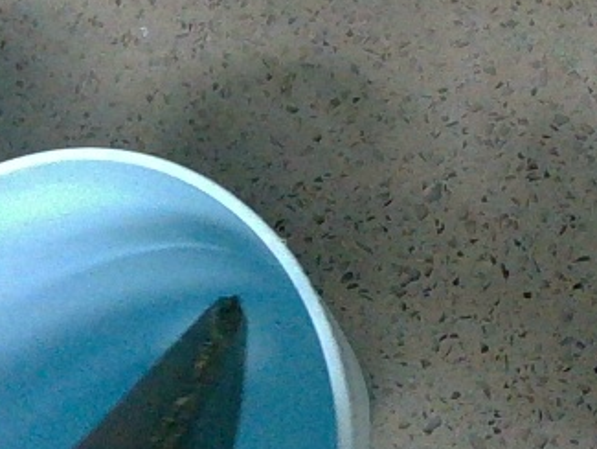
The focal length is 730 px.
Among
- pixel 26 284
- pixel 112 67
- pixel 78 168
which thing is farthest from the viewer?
pixel 112 67

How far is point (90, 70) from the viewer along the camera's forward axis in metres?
0.205

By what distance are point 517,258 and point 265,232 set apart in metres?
0.093

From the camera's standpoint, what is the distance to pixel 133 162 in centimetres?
9.9

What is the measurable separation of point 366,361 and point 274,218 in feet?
0.135

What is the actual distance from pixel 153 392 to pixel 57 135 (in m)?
0.139

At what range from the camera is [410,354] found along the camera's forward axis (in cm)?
16.9

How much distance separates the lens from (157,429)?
0.255 ft

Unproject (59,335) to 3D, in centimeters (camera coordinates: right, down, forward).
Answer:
(-4.3, 2.0, 13.8)

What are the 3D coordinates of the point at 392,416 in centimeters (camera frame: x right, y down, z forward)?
(2.1, 4.3, 16.7)

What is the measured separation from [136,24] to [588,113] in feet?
0.406

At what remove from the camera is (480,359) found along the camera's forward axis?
0.540 ft

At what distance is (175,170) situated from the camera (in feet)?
0.320

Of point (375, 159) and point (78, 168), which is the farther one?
point (375, 159)

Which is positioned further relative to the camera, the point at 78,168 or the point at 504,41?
the point at 504,41

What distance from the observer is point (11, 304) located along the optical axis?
4.98 inches

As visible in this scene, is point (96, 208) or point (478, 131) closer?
point (96, 208)

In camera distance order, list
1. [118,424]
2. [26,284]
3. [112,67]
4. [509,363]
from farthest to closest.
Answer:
1. [112,67]
2. [509,363]
3. [26,284]
4. [118,424]

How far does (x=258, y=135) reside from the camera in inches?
7.43

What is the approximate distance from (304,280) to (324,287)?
8.8 centimetres

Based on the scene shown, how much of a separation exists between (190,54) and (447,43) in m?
0.069

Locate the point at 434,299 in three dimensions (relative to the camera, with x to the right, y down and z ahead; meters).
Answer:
(0.032, 0.017, 0.170)

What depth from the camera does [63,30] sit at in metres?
0.210
